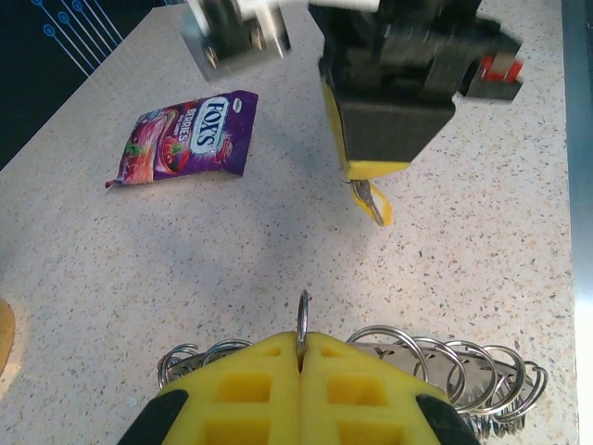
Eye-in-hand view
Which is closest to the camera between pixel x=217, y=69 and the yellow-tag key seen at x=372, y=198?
The closer one is pixel x=217, y=69.
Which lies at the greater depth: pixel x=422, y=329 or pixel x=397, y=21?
Pixel x=422, y=329.
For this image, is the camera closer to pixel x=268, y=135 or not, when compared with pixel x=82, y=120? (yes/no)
Yes.
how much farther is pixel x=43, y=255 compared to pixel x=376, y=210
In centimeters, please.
Roughly 15.8 cm.
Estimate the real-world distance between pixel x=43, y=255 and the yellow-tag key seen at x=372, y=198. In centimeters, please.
approx 37.4 cm
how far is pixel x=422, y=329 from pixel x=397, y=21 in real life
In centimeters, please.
19.1 cm
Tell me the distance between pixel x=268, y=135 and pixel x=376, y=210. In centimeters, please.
20.6 cm or so.
